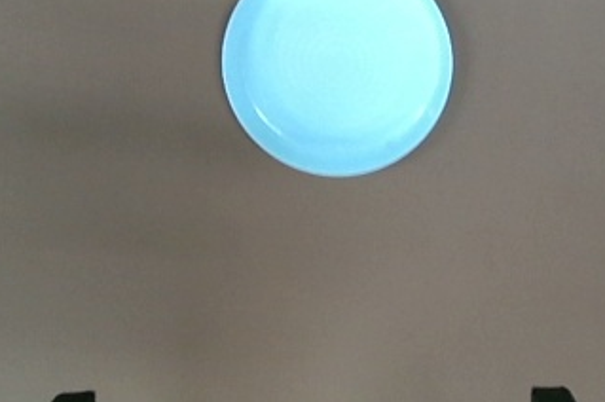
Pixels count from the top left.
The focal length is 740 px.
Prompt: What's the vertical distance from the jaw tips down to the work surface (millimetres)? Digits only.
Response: 455

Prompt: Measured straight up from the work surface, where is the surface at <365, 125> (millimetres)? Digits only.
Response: 0

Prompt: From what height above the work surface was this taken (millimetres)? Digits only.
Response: 595

